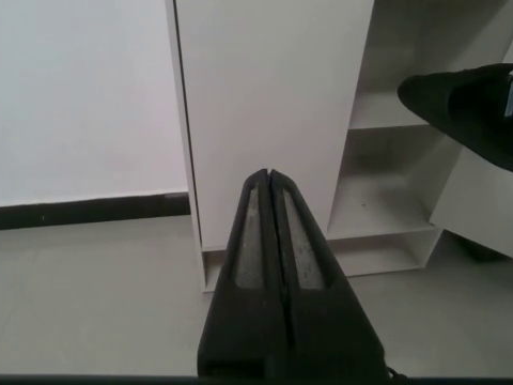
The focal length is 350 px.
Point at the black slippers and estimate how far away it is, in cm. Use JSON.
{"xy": [487, 102], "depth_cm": 30.2}
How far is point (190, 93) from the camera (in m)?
0.390
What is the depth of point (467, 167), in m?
0.505
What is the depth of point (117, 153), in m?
0.668
